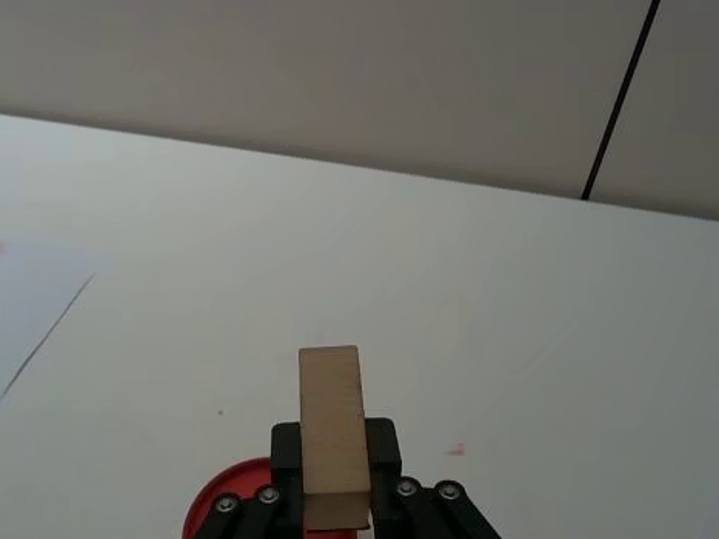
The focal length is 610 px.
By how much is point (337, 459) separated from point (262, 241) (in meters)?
0.220

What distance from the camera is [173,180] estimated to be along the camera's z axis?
402 mm

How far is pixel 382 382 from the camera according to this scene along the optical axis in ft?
0.954

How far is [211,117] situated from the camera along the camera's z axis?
452 millimetres

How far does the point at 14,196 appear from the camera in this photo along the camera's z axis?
377 mm

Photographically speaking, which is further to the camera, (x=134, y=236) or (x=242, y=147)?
(x=242, y=147)

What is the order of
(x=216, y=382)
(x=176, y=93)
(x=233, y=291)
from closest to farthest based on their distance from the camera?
1. (x=216, y=382)
2. (x=233, y=291)
3. (x=176, y=93)

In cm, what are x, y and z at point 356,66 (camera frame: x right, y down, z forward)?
(-0.3, -13.6, 41.1)

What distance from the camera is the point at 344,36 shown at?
401 mm

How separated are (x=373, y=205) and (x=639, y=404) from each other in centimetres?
19.2

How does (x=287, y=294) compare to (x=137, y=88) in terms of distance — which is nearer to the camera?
(x=287, y=294)

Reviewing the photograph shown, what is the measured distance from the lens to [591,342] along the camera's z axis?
317 mm

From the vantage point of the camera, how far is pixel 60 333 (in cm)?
29.7

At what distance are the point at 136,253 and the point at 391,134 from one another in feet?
0.645

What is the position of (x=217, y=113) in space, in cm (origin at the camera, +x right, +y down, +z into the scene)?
(-10.6, -11.7, 44.9)

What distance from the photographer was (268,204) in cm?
38.9

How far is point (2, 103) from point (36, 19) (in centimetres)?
8.7

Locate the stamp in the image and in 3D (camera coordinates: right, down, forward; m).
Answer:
[333,430], at (-0.007, 0.043, 0.162)
